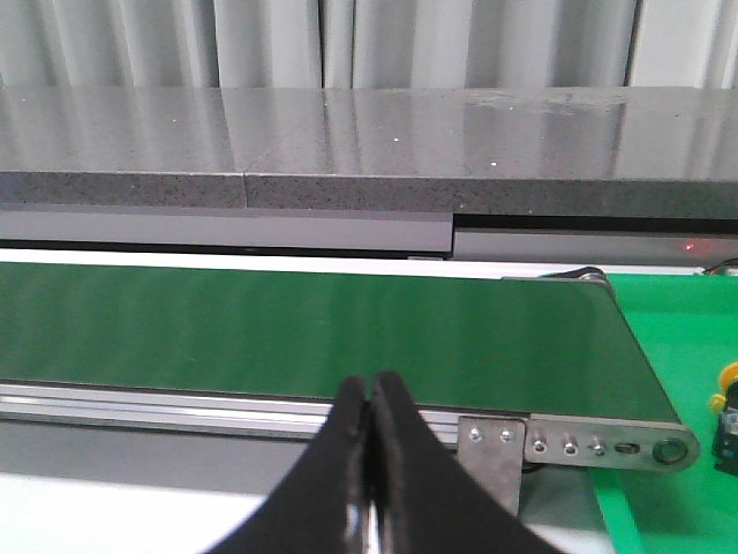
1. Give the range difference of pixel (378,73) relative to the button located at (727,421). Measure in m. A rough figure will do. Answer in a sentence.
Seen from the camera, pixel (378,73) lies further off than the button located at (727,421) by about 0.85 meters.
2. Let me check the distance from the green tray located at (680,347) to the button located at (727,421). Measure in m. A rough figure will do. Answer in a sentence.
A straight line from the green tray located at (680,347) to the button located at (727,421) would be 0.13 meters long.
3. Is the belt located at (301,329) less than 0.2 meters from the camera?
nope
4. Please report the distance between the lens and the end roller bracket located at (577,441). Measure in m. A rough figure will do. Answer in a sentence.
The distance from the camera to the end roller bracket located at (577,441) is 0.29 meters.
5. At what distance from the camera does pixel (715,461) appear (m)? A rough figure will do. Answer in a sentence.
In this image, the depth of pixel (715,461) is roughly 0.35 meters.
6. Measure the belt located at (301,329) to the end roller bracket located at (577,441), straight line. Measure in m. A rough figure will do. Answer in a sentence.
In the real scene, the belt located at (301,329) and the end roller bracket located at (577,441) are separated by 0.18 meters, point to point.
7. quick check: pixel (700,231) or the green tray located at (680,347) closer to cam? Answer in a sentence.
In the comparison between pixel (700,231) and the green tray located at (680,347), the closer to the camera is the green tray located at (680,347).
